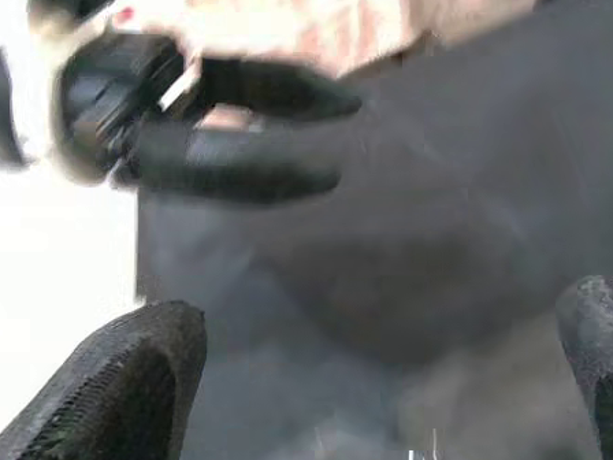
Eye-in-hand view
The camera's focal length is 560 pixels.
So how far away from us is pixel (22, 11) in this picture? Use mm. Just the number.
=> 197
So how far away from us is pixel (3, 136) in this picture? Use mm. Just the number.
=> 210
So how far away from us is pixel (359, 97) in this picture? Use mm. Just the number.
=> 240
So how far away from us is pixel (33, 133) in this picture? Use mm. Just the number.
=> 205
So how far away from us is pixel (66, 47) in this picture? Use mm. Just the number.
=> 203
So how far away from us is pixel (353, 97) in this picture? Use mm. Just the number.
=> 238
